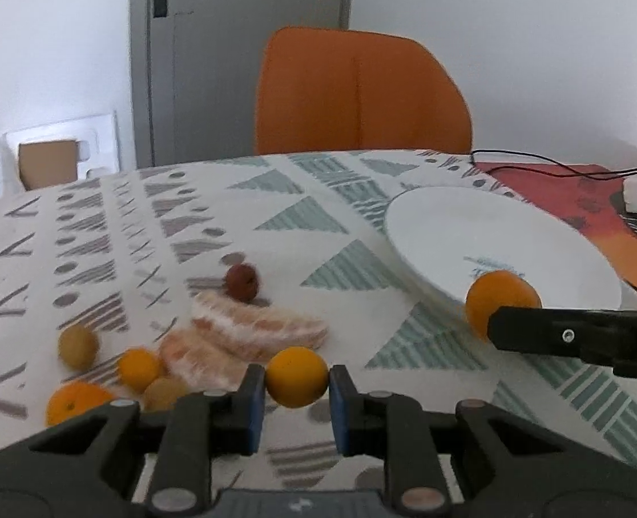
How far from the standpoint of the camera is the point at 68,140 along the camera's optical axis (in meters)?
1.34

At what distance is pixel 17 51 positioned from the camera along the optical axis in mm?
1112

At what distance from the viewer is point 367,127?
82.3cm

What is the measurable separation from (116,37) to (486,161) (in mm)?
1358

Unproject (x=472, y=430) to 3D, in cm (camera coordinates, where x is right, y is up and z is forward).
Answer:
(3.3, -3.6, 8.1)

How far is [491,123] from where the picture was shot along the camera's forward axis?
1.08 m

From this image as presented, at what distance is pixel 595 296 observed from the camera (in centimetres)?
28.6

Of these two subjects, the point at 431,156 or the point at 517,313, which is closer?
the point at 517,313

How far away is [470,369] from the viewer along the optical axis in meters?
0.25

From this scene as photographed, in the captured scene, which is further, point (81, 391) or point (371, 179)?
point (371, 179)

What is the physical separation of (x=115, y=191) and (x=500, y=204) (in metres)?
0.39

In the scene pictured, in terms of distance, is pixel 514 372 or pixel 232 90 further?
pixel 232 90

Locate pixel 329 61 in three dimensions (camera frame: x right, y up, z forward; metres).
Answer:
(0.024, 0.374, 0.747)

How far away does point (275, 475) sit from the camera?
17.9cm

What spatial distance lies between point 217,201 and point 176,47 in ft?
4.30

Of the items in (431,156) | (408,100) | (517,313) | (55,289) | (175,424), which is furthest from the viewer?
(408,100)

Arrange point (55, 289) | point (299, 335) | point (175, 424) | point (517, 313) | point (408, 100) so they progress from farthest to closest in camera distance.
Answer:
point (408, 100) > point (55, 289) > point (299, 335) > point (517, 313) > point (175, 424)

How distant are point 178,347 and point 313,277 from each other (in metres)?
0.12

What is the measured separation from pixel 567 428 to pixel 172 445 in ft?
0.77

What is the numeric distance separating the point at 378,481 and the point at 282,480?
45 millimetres

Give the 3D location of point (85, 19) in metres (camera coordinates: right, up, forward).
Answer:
(-0.822, 0.872, 1.180)

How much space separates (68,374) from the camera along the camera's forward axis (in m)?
0.21

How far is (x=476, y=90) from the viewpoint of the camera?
43.53 inches
